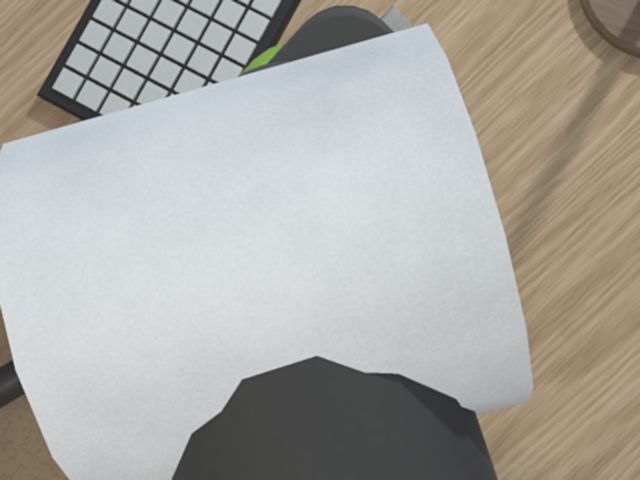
The spot at pixel (51, 448) sits 8 inches from the camera.
The distance separating the spot at pixel (72, 169) and the spot at pixel (452, 261) is roughly 3 inches.
Of the spot at pixel (72, 169) and the spot at pixel (100, 114), the one with the larger depth is the spot at pixel (100, 114).
From the spot at pixel (100, 114) to the spot at pixel (194, 41) it is 3 inches.
